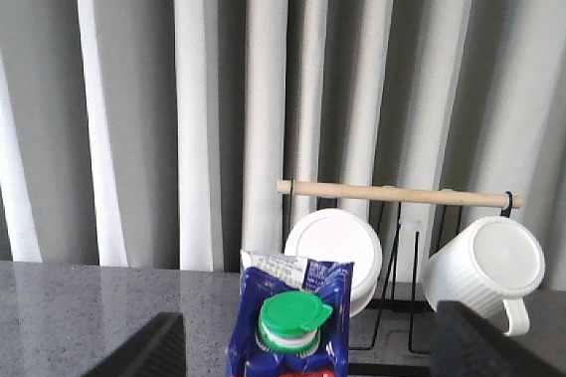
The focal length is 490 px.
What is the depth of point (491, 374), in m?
0.08
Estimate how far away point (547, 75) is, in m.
0.58
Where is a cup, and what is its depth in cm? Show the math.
Location: (491, 266)
Endpoints: (437, 252), (536, 286)
Apparent span = sqrt((536 - 437)^2 + (286 - 252)^2) = 105 px
True span: about 9.4 cm
Depth = focal length * true span / apparent span = 490 * 9.4 / 105 = 43.9 cm
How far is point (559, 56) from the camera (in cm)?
57.1
